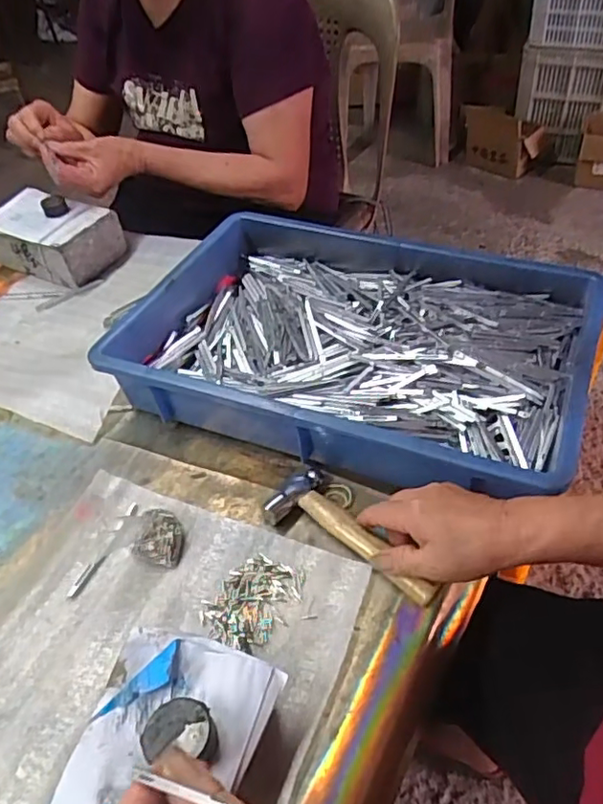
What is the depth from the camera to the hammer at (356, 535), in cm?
47.5
